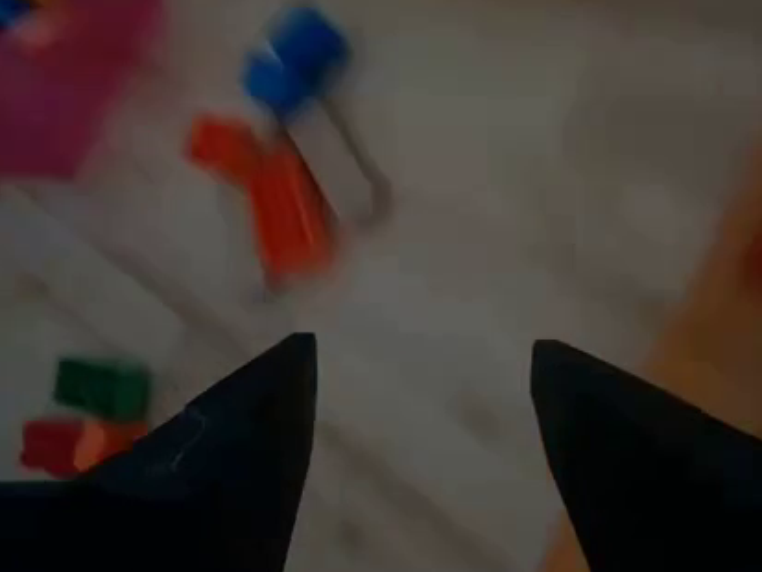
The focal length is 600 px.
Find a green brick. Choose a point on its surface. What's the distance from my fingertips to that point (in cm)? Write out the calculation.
Where the fingertips would meet: at (432, 355), depth ≈ 10.9 cm
Green brick: at (104, 386), depth ≈ 37.5 cm
Forward = object depth − fingertip depth = 37.5 − 10.9 = 26.6 cm
Right of the fingertips ≈ -18.1 cm
Down from the fingertips ≈ 6.5 cm
Total distance = √(forward² + right² + down²) = √(26.6² + (-18.1)² + 6.5²) = 32.8 cm
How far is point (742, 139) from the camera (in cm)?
25.2
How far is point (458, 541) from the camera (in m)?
0.284
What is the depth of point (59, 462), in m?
0.387
